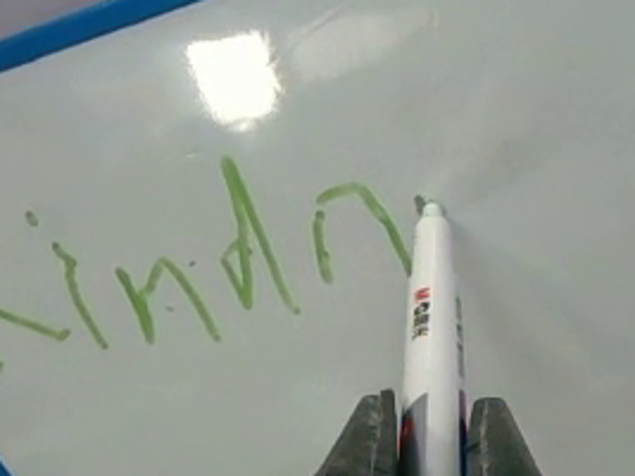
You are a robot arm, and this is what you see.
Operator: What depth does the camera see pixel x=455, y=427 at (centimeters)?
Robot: 13.1 centimeters
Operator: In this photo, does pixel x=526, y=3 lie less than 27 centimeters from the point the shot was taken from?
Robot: Yes
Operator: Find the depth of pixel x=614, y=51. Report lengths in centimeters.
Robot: 18.0 centimeters
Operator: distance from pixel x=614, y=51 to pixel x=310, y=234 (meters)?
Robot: 0.077 meters
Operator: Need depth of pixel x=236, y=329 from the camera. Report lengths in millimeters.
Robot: 229 millimeters
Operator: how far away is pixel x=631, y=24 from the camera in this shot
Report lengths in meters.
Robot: 0.177 meters
